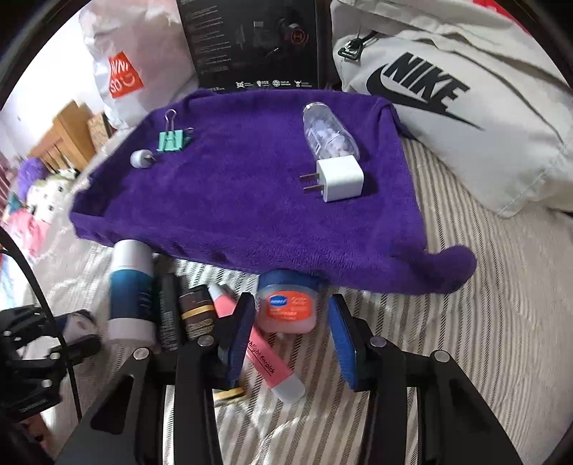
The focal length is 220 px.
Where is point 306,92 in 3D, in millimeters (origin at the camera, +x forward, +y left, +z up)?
(207, -17, 171)

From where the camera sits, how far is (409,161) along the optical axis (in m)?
0.192

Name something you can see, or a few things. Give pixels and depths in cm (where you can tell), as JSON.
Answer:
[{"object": "pink tube", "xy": [263, 354], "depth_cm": 11.0}, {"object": "green binder clip", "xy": [174, 138], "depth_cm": 21.6}, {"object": "white charger plug", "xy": [340, 179], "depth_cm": 14.4}, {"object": "small grey cap", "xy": [141, 158], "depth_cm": 20.1}, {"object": "clear bottle", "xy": [330, 132]}, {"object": "purple towel", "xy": [244, 200], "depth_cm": 17.2}]

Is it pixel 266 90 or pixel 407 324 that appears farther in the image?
pixel 266 90

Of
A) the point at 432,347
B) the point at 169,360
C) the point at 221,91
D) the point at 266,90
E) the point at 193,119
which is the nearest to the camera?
the point at 169,360

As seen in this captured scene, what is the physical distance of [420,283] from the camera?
101 millimetres

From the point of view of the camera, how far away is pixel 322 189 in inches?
6.28

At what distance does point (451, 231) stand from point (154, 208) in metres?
0.267

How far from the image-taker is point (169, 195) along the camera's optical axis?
7.32 inches

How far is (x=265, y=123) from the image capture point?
227 mm

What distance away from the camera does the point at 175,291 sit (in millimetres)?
135

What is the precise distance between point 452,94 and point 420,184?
0.321ft

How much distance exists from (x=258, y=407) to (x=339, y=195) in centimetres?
15.3

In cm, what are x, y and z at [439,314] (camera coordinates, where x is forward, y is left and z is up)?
(11.8, -10.0, -4.8)

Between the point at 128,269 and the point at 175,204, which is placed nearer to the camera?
the point at 128,269

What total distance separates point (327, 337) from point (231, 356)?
0.069m

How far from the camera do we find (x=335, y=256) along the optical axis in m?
0.105

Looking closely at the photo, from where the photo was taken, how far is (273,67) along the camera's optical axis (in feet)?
0.820
